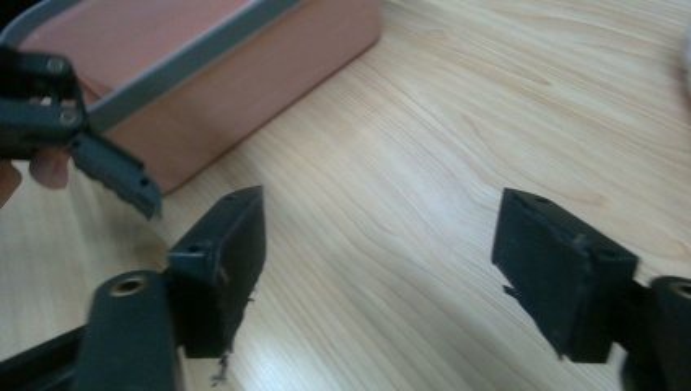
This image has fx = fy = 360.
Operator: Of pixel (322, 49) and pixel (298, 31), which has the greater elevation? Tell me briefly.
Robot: Of pixel (322, 49) and pixel (298, 31), pixel (298, 31) is higher.
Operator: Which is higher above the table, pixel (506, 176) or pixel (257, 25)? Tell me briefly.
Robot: Of pixel (506, 176) and pixel (257, 25), pixel (257, 25) is higher.
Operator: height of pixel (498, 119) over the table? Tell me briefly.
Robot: Relative to the table, the height of pixel (498, 119) is 0.0 inches.
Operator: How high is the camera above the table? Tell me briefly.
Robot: The camera is 7.6 inches above the table.
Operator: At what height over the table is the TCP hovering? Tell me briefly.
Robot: To bring its tips level with the table, the hand must descend 3.7 inches.
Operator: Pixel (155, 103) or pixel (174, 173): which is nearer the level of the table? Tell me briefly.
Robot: The one that's lower is pixel (174, 173).
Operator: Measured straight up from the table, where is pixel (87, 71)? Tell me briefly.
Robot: Measured up from the table, pixel (87, 71) is at 1.2 inches.
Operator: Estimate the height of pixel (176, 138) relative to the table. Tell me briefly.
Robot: Pixel (176, 138) is 1.5 inches above the table.
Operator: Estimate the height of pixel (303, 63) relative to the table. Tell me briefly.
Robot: Relative to the table, the height of pixel (303, 63) is 1.1 inches.
